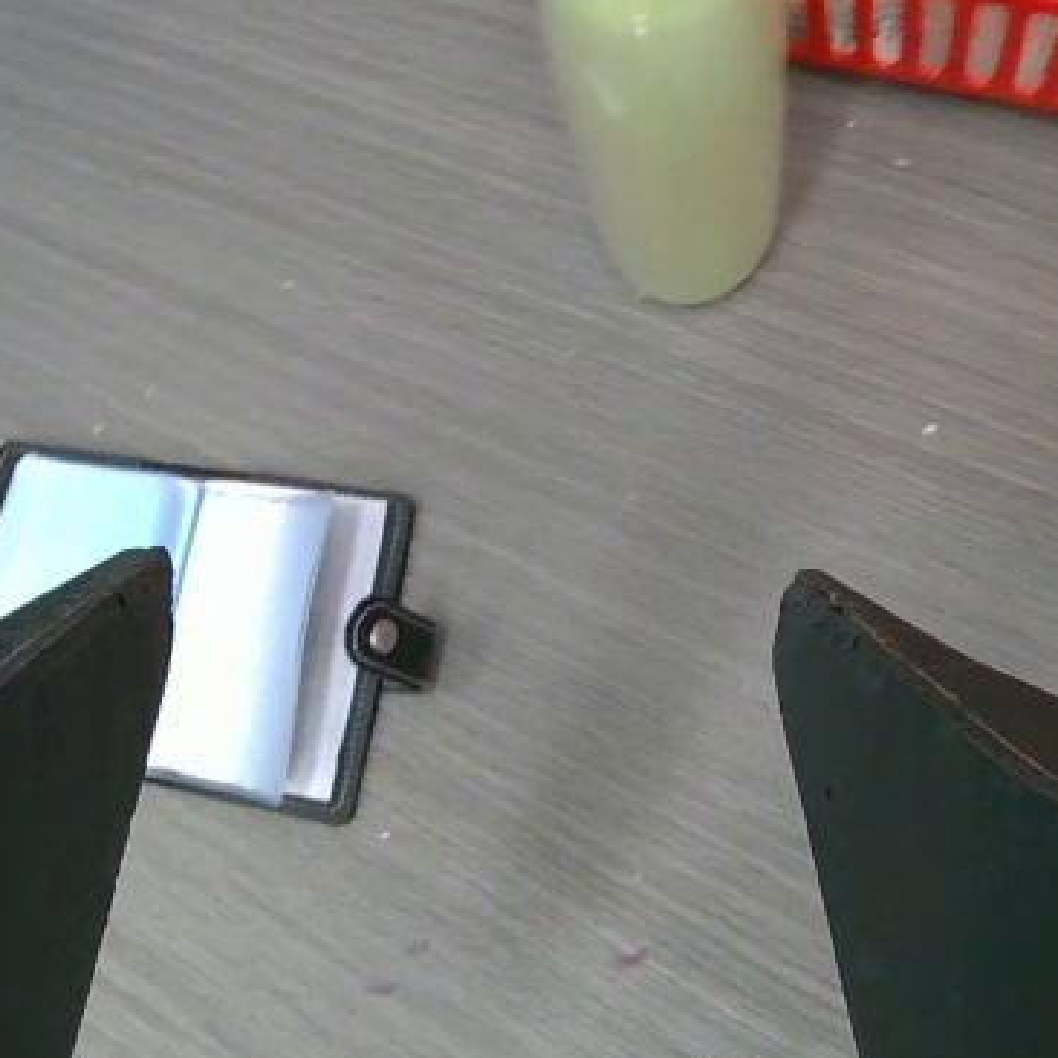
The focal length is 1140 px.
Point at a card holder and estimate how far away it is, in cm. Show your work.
Location: (293, 628)
Edges: (158, 782), (231, 475)
Size in the image = √((231 - 158)² + (782 - 475)²) = 316 px
Physical size ≈ 10.0 cm
Depth = focal length × physical size / size in the image = 1140 × 10.0 / 316 = 36.1 cm
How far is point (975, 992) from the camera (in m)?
0.09
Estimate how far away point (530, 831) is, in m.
0.33
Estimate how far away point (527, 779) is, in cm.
33.4
